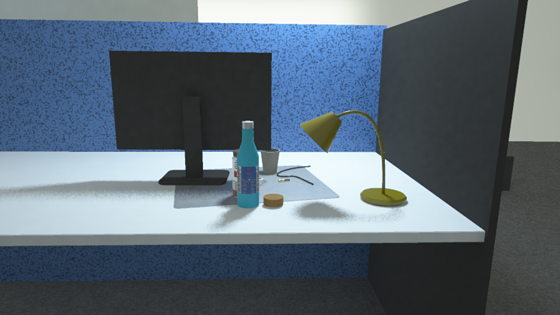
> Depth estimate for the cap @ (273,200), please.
~3.5 feet
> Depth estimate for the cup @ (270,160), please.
~4.6 feet
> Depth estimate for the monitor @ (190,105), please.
~4.1 feet
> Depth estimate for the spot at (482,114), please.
~3.1 feet
